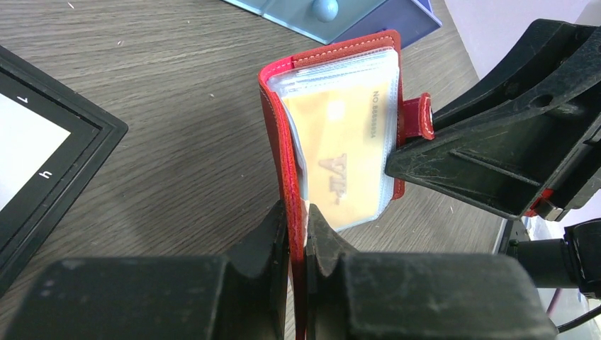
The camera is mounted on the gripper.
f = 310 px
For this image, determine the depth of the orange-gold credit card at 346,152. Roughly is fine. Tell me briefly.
Looks like 155 millimeters.
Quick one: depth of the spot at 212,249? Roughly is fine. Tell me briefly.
I'd say 163 millimeters.
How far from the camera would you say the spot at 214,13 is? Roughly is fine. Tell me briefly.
207 millimeters or so.
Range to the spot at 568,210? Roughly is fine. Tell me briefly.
I'd say 164 millimeters.
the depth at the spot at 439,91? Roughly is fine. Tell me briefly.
Somewhere near 442 millimeters.
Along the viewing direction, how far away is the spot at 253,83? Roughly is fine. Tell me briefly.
About 213 millimeters.
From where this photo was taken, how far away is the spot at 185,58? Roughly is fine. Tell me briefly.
I'd say 184 millimeters.
